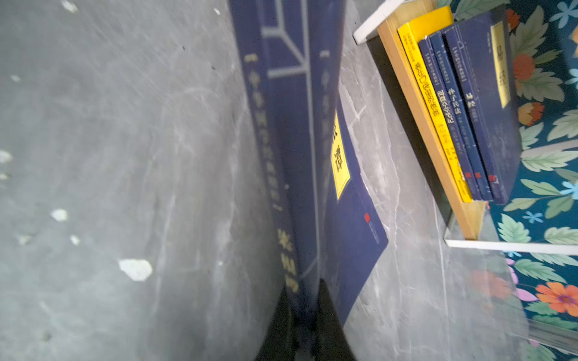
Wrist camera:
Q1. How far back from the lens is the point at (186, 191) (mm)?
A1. 112

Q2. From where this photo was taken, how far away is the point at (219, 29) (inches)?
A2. 5.4

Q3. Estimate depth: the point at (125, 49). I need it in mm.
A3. 105

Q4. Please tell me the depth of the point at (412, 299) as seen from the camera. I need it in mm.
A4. 224

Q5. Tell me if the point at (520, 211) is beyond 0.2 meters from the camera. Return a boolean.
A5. True

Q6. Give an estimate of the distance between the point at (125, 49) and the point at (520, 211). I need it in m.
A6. 0.675

